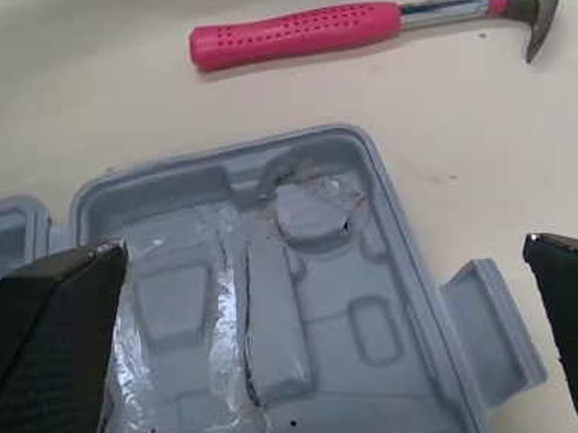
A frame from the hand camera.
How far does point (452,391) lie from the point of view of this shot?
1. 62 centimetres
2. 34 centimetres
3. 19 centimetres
3
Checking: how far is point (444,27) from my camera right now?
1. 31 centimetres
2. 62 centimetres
1
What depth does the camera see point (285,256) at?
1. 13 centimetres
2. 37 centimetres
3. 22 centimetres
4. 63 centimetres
3
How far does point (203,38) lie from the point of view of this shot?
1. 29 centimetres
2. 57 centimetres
1
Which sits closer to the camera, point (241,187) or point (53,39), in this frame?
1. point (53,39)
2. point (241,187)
2
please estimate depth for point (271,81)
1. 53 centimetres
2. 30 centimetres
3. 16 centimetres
2
